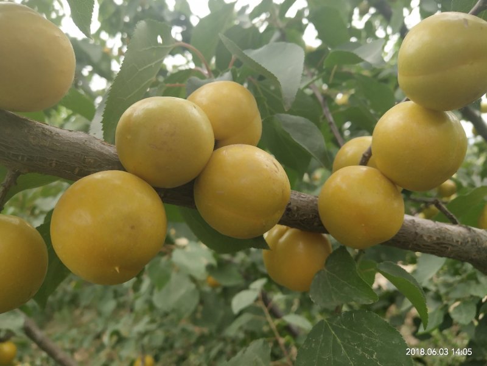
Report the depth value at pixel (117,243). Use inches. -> About 7.1 inches.
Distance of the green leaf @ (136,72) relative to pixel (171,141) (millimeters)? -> About 56 millimeters.
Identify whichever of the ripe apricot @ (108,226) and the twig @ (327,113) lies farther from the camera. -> The twig.
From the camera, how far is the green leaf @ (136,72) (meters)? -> About 0.233 meters.
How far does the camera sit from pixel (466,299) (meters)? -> About 0.333 meters.
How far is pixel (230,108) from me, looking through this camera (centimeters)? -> About 22.2 centimeters.
